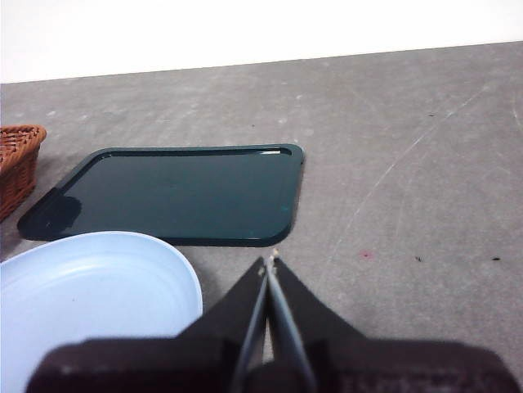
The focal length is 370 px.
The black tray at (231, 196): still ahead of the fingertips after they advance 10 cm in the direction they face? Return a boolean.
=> True
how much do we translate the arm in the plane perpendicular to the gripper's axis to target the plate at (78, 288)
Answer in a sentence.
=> For a straight-on approach to the plate at (78, 288), shift the end effector 14.8 cm to the left and 10.1 cm down.
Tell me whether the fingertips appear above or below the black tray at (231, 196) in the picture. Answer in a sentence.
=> The fingertips appear below the black tray at (231, 196) in the picture.
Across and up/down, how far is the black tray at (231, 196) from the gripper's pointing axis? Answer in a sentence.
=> To center the black tray at (231, 196) on the tool axis, the gripper moves 3.5 cm to the left and 5.7 cm down.
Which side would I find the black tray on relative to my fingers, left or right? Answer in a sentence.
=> The side of the gripper that the black tray is on is the left.
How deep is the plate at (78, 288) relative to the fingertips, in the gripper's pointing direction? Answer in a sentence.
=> Along where the gripper points, the separation between its tips and the plate at (78, 288) is 12.9 cm.
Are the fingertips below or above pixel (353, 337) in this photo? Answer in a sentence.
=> The fingertips appear above pixel (353, 337) in the photo.
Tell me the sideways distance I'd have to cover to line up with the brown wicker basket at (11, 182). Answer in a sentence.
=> Lining my fingers up with the brown wicker basket takes a sideways move of 25.5 cm to the left.
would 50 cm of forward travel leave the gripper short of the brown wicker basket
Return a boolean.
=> False
